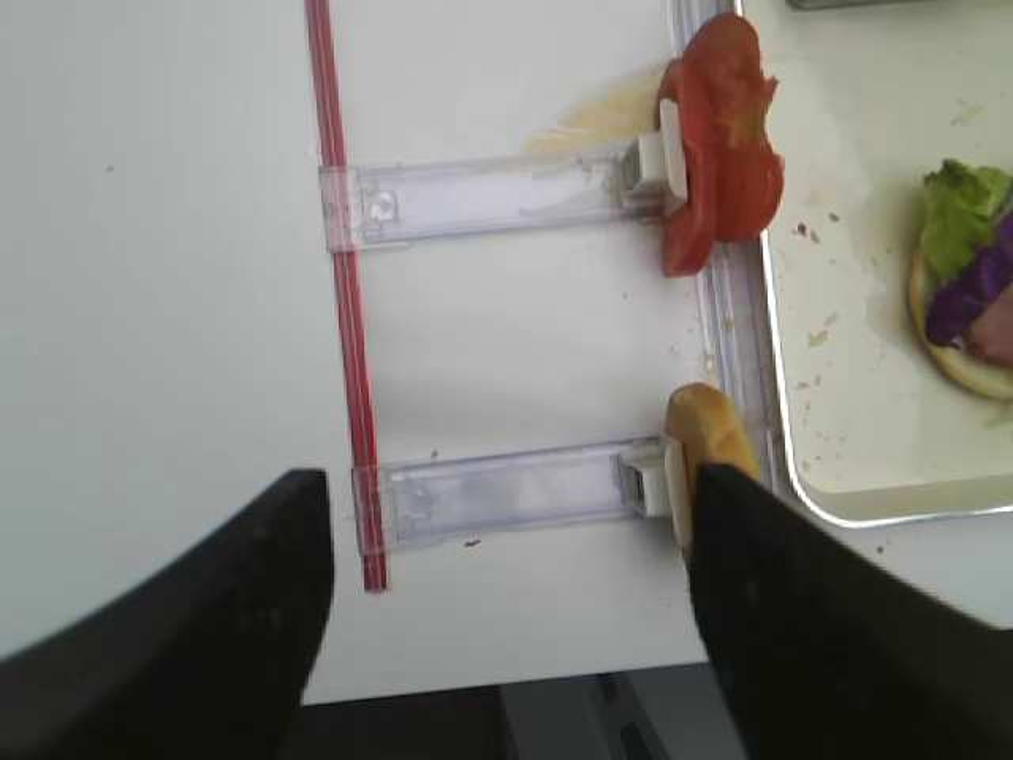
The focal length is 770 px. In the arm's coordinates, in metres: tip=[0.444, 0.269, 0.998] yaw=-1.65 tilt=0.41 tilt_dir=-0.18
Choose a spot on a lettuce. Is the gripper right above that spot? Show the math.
Lettuce: pixel (961, 197)
Where the gripper would land: (484, 422)
Gap right in the image ~ 0.187 m
Gap up in the image ~ 0.091 m
Image right, in the arm's axes = (cos(yaw), sin(yaw)) = (cos(-1.65), sin(-1.65)) = (-0.079, -0.997)
Image up, in the arm's axes = (-sin(yaw), cos(yaw)) = (0.997, -0.079)
Move = gap right * image right + gap up * image up = 0.187 * (-0.079, -0.997) + 0.091 * (0.997, -0.079) = (0.076, -0.194) m
Goal = tip + move = (0.444, 0.269) + (0.076, -0.194) = (0.520, 0.075) m
Length of the move = sqrt(0.076**2 + (-0.194)**2) = 0.208 m
Lined up (within 0.02 m)? 0.208 >= 0.02, so no
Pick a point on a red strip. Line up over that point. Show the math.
Red strip: pixel (353, 333)
Where the gripper would land: (484, 422)
Gap right in the image ~ -0.059 m
Gap up in the image ~ 0.040 m
Image right, in the arm's axes = (cos(yaw), sin(yaw)) = (cos(-1.65), sin(-1.65)) = (-0.079, -0.997)
Image up, in the arm's axes = (-sin(yaw), cos(yaw)) = (0.997, -0.079)
Move = gap right * image right + gap up * image up = -0.059 * (-0.079, -0.997) + 0.040 * (0.997, -0.079) = (0.045, 0.056) m
Goal = tip + move = (0.444, 0.269) + (0.045, 0.056) = (0.489, 0.325) m
Length of the move = sqrt(0.045**2 + 0.056**2) = 0.072 m
Lined up to begin with (within 0.02 m)? 0.072 >= 0.02, so no
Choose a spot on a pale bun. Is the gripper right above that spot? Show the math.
Pale bun: pixel (990, 380)
Where the gripper would land: (484, 422)
Gap right in the image ~ 0.220 m
Gap up in the image ~ 0.018 m
Image right, in the arm's axes = (cos(yaw), sin(yaw)) = (cos(-1.65), sin(-1.65)) = (-0.079, -0.997)
Image up, in the arm's axes = (-sin(yaw), cos(yaw)) = (0.997, -0.079)
Move = gap right * image right + gap up * image up = 0.220 * (-0.079, -0.997) + 0.018 * (0.997, -0.079) = (0.001, -0.221) m
Goal = tip + move = (0.444, 0.269) + (0.001, -0.221) = (0.445, 0.048) m
Length of the move = sqrt(0.001**2 + (-0.221)**2) = 0.221 m
Lined up (within 0.02 m)? 0.221 >= 0.02, so no
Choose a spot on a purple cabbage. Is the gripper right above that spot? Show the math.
Purple cabbage: pixel (961, 300)
Where the gripper would land: (484, 422)
Gap right in the image ~ 0.199 m
Gap up in the image ~ 0.052 m
Image right, in the arm's axes = (cos(yaw), sin(yaw)) = (cos(-1.65), sin(-1.65)) = (-0.079, -0.997)
Image up, in the arm's axes = (-sin(yaw), cos(yaw)) = (0.997, -0.079)
Move = gap right * image right + gap up * image up = 0.199 * (-0.079, -0.997) + 0.052 * (0.997, -0.079) = (0.036, -0.203) m
Goal = tip + move = (0.444, 0.269) + (0.036, -0.203) = (0.480, 0.066) m
Length of the move = sqrt(0.036**2 + (-0.203)**2) = 0.206 m
Lined up (within 0.02 m)? 0.206 >= 0.02, so no
